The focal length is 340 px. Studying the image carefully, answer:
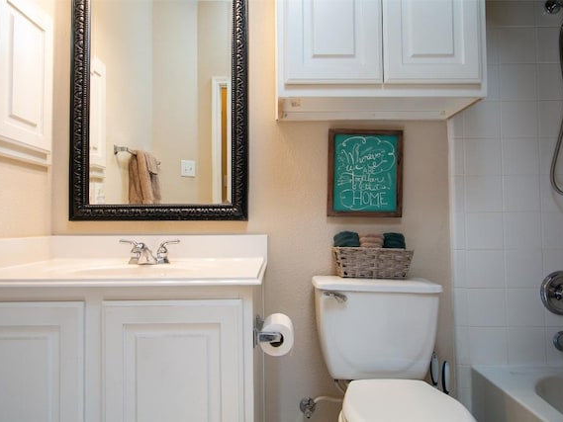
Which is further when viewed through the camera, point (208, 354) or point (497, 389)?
point (497, 389)

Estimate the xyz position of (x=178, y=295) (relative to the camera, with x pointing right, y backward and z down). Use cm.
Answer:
(-26, -85, 21)

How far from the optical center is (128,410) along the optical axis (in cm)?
82

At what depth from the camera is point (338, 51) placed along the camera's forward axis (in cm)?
110

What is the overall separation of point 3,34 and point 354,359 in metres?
1.57

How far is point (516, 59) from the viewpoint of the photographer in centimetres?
139

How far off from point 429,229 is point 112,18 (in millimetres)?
1519

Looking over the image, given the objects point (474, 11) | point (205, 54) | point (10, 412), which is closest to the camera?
point (10, 412)

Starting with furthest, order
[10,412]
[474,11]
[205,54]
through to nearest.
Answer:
[205,54], [474,11], [10,412]

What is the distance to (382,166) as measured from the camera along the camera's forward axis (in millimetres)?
1361

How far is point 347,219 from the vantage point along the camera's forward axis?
137 centimetres

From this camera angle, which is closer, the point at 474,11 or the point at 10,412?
the point at 10,412

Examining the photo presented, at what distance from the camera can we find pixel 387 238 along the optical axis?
1.29 meters

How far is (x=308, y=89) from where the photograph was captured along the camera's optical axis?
1.11 m

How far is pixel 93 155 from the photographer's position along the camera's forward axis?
132 cm

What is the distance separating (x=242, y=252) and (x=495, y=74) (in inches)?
49.1

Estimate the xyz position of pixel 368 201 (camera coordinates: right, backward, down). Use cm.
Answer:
(35, -135, -4)

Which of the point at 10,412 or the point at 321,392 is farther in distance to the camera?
the point at 321,392

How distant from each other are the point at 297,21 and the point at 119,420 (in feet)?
4.06

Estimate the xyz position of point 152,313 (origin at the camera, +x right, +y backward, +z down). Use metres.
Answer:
(-0.32, -0.83, 0.25)

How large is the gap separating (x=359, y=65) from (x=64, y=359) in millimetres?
1173

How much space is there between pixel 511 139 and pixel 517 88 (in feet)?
0.70

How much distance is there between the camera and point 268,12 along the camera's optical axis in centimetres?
136
